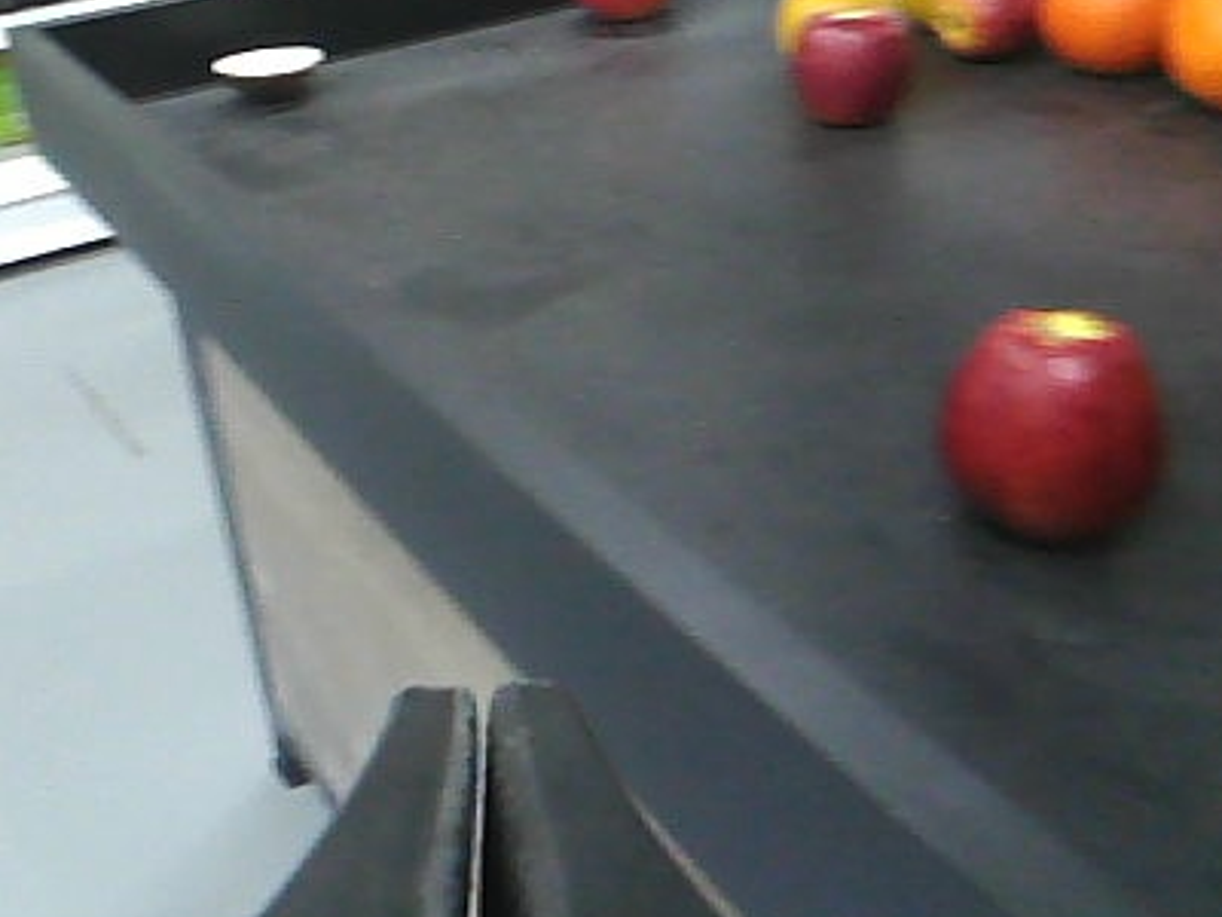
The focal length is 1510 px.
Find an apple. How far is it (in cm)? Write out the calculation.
Pixel: (1052, 420)
Edge pixels: (1052, 310), (1052, 542)
Apparent size = 542 - 310 = 232 px
Physical size ≈ 8.6 cm
Depth = focal length · physical size / apparent size = 1510 · 8.6 / 232 = 56.0 cm
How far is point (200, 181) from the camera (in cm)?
84.5
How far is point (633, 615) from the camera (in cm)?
46.9
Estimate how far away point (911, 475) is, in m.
0.631
